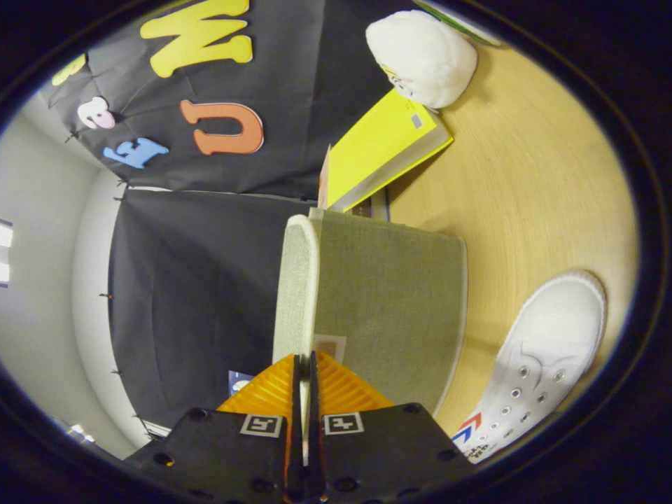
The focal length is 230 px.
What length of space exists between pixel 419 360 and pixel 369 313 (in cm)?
7.9

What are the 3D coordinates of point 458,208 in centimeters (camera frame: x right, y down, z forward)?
(15.6, -6.2, 25.0)

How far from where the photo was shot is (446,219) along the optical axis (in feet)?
0.892

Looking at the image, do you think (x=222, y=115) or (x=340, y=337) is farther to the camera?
(x=222, y=115)

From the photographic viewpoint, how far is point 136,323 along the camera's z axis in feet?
2.501

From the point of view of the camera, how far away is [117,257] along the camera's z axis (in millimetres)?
785

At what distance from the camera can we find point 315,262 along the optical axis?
139mm

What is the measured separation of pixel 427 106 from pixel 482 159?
0.122 meters

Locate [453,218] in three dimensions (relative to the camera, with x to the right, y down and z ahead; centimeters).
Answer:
(15.2, -5.0, 25.7)

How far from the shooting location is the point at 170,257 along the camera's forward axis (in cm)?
86.8

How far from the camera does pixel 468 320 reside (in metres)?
0.200

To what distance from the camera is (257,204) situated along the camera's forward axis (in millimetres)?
910

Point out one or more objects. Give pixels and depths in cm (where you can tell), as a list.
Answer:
- pale wooden table (537, 176)
- grey-green fabric storage box (390, 308): 17.0 cm
- grey fabric storage box lid (296, 280)

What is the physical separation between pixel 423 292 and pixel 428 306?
17mm

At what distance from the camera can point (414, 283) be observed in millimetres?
182

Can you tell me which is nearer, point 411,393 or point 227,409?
point 227,409

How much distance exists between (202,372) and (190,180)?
42.33 inches

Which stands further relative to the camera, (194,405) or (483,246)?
(194,405)
